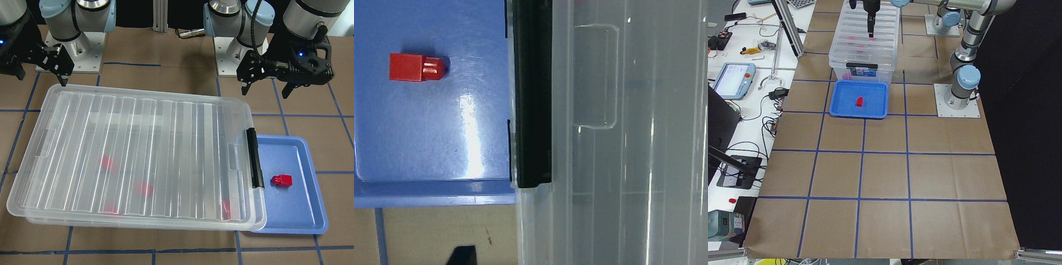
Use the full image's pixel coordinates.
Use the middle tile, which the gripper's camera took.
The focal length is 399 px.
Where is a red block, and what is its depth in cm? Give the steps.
Position in the image: (415, 67)
Opposite edges: (417, 54), (417, 81)
Span in pixels = 81 - 54 = 27 px
Physical span ≈ 3.0 cm
Depth = focal length · physical span / span in pixels = 399 · 3.0 / 27 = 44.3 cm
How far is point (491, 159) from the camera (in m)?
0.500
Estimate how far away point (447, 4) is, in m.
0.474
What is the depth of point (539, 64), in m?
0.317
